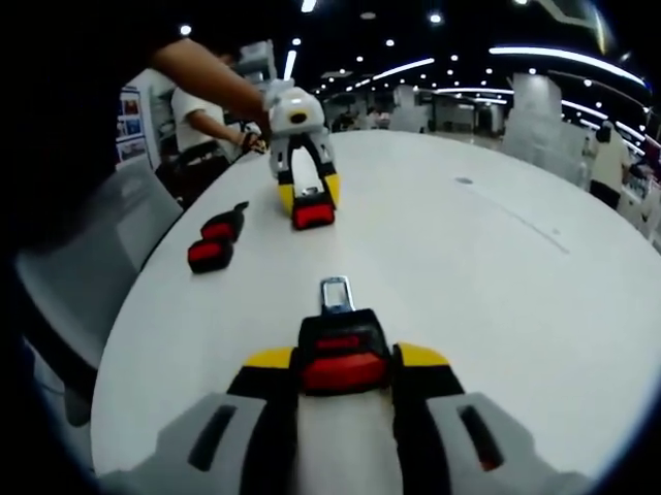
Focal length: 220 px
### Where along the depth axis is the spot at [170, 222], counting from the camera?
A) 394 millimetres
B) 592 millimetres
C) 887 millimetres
A

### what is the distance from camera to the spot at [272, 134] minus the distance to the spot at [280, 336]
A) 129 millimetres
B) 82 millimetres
A

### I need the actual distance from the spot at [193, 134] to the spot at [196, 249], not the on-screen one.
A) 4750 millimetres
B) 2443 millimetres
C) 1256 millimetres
C

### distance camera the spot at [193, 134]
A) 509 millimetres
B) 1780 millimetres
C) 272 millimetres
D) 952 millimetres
D

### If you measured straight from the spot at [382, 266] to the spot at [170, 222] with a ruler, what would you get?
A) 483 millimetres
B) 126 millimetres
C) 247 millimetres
A

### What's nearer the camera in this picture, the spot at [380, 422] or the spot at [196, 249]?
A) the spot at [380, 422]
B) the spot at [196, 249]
A

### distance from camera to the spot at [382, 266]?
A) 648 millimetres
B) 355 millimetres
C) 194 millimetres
C

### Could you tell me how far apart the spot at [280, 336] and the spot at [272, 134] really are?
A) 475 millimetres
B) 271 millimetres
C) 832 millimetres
B

